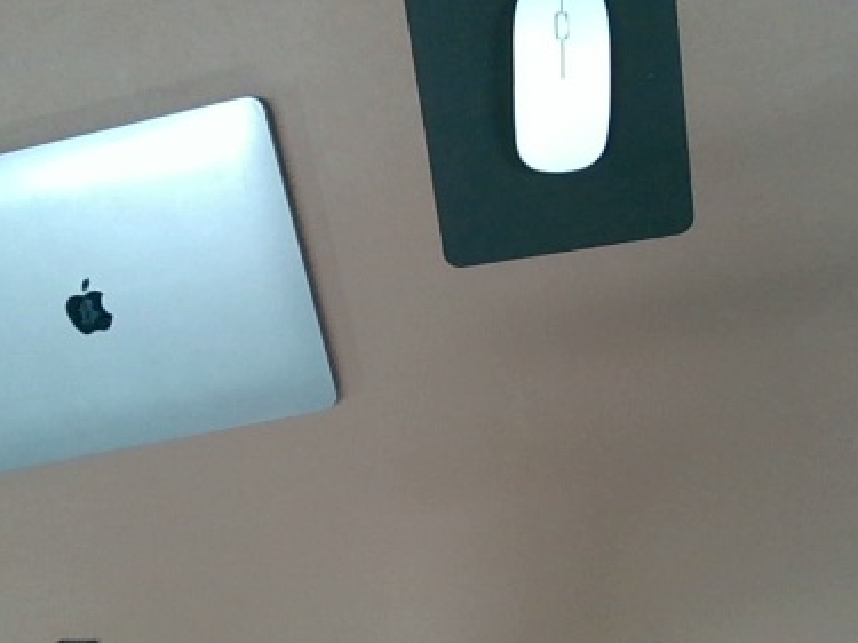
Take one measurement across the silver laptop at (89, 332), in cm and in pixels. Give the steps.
True size ≈ 21.0 cm
Edges: (45, 146), (116, 447)
Apparent size = sqrt((116 - 45)^2 + (447 - 146)^2) = 309 px
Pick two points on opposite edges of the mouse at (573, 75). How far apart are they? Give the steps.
True size ≈ 5.8 cm
Edges: (513, 75), (609, 75)
Apparent size = 609 - 513 = 96 px
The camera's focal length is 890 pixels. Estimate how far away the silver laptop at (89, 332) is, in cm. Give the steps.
Distance from the camera = focal length * true size / apparent size = 890 * 21.0 / 309 = 60.5 cm
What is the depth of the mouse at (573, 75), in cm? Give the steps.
Distance from the camera = focal length * true size / apparent size = 890 * 5.8 / 96 = 53.8 cm
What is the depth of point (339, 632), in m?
0.677
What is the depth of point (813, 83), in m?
0.554
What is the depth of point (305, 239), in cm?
59.1
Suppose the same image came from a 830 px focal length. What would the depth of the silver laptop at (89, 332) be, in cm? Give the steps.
Distance from the camera = focal length * true size / apparent size = 830 * 21.0 / 309 = 56.4 cm
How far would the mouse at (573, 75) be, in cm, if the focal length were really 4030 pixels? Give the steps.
Distance from the camera = focal length * true size / apparent size = 4030 * 5.8 / 96 = 243.5 cm
